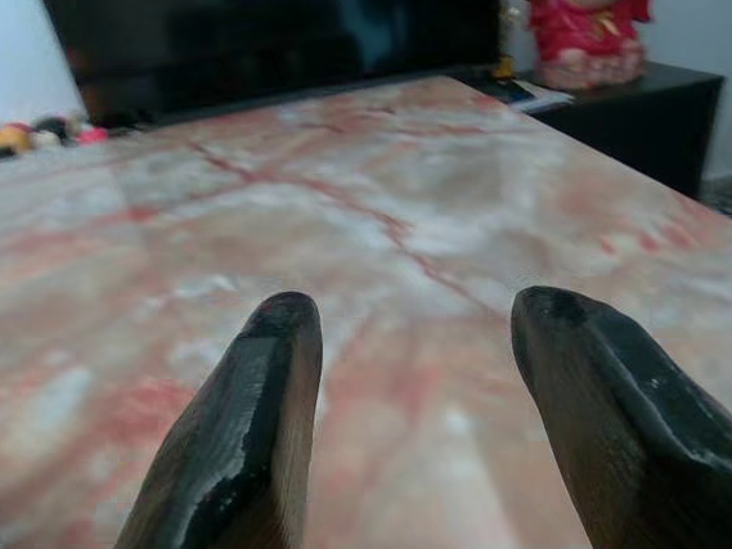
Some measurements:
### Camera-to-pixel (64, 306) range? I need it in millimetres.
About 344 millimeters

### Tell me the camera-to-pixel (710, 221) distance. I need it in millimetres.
About 320 millimeters

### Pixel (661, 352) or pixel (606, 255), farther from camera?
Pixel (606, 255)

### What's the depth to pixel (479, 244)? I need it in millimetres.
About 334 millimeters

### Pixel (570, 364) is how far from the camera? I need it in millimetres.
About 77 millimeters

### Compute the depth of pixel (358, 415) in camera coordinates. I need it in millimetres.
About 222 millimeters

